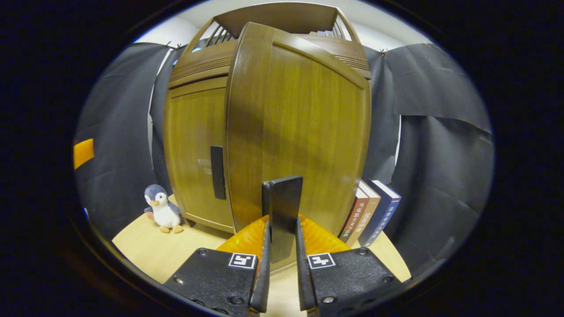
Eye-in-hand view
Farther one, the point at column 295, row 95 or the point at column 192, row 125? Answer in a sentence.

The point at column 192, row 125 is further away.

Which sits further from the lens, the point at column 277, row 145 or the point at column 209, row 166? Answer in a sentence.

That would be the point at column 209, row 166.

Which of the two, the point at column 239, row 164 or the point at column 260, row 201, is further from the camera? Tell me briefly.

The point at column 260, row 201, by depth.

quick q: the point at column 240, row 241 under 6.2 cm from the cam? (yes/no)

No

